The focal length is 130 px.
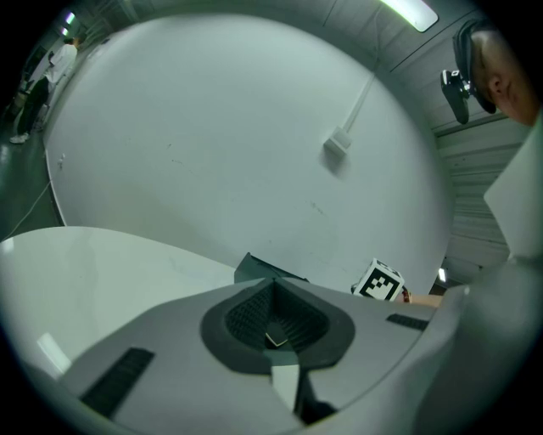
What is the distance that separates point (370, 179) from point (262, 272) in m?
0.577

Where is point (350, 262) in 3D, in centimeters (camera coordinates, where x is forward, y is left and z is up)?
(49.2, -34.3, -20.2)

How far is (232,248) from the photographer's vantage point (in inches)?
16.30

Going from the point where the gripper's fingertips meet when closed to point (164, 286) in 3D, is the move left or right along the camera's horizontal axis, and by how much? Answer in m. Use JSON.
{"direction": "left", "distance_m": 0.198}

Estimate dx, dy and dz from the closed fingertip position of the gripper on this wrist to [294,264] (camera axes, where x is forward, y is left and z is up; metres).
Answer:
(0.342, -0.075, -0.123)

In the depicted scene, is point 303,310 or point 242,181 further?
point 242,181

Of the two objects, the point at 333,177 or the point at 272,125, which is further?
the point at 333,177

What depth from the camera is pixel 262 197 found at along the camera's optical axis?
41.7cm

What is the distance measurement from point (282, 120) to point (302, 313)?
534 millimetres

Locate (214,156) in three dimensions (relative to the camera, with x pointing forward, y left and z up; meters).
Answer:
(0.384, 0.194, 0.200)

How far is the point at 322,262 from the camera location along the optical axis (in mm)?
469

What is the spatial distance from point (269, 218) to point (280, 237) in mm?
76

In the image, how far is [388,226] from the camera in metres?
0.515

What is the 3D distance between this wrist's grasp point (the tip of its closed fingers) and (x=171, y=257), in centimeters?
27.7

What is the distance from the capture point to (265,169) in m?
0.411

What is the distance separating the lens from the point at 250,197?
0.411 metres

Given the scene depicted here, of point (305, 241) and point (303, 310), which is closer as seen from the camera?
point (303, 310)

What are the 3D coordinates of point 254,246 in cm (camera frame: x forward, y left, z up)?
(42.5, 5.9, -10.2)

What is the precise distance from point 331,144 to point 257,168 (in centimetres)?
28.7

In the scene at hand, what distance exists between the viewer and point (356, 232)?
484 millimetres

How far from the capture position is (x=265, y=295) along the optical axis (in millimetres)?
91

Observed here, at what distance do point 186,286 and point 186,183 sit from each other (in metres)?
0.327

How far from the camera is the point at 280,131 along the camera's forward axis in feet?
1.334

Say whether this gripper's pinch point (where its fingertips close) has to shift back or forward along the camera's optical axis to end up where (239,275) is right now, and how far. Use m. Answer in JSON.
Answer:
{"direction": "forward", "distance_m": 0.201}

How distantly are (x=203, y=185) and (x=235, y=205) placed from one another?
0.127 metres
